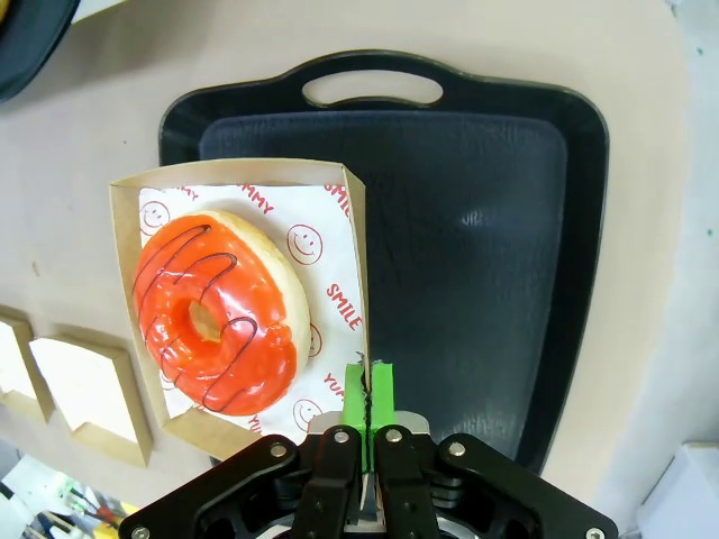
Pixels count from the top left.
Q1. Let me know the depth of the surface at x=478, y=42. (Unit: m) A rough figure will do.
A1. 0.22 m

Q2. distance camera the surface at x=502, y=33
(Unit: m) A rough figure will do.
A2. 0.21 m

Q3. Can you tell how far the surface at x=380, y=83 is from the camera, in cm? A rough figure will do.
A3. 23 cm

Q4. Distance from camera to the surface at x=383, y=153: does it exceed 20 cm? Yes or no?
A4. yes

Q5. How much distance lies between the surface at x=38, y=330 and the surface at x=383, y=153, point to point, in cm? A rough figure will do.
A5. 43 cm

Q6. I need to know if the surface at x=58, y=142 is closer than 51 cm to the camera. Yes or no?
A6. yes

